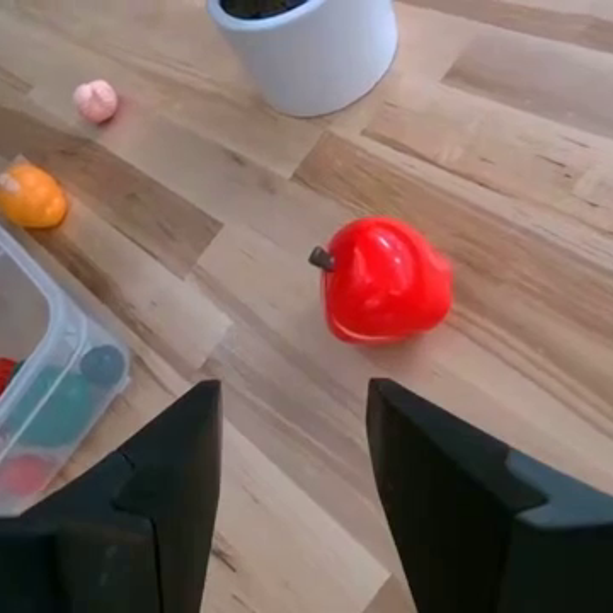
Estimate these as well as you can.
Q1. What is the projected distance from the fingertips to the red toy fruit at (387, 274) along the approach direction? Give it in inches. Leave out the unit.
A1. 5.1

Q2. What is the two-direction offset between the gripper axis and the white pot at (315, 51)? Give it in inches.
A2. right: 1.0; up: 3.2

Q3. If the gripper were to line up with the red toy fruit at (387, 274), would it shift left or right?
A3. right

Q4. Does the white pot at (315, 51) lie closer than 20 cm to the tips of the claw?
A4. no

